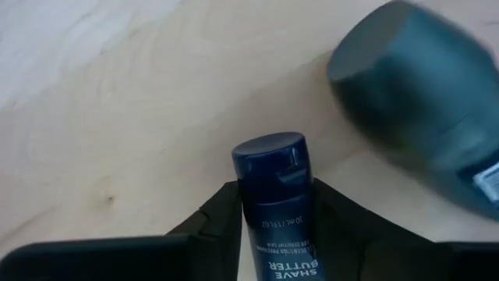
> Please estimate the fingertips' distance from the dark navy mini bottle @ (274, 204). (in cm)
2.4 centimeters
